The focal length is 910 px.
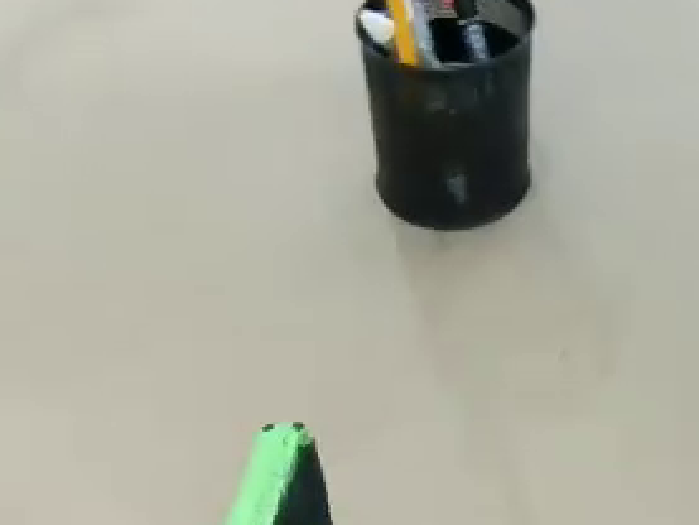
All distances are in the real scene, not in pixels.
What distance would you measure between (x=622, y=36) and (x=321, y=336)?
0.277 meters

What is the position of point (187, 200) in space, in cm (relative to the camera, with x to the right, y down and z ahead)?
(-8.6, -3.2, 48.3)

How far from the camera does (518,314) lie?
40.6 centimetres

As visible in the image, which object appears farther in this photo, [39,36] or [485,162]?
[39,36]

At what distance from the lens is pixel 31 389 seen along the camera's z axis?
0.414 metres

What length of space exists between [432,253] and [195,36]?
0.827 feet

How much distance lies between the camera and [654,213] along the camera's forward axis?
0.435 metres

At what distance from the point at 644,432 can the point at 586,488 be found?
3.6 centimetres

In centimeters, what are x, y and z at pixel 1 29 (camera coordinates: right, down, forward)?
(-26.3, -16.8, 63.4)

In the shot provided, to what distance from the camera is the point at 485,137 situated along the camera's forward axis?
41.1 cm

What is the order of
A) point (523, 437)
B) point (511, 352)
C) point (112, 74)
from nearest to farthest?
point (523, 437)
point (511, 352)
point (112, 74)

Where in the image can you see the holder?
(452, 107)

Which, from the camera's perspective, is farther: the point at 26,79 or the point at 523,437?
the point at 26,79

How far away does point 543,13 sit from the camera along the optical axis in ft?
1.831

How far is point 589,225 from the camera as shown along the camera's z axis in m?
0.434

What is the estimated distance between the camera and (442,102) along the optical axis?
393 mm

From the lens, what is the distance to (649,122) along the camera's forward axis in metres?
0.479

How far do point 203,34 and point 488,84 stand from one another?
266 millimetres
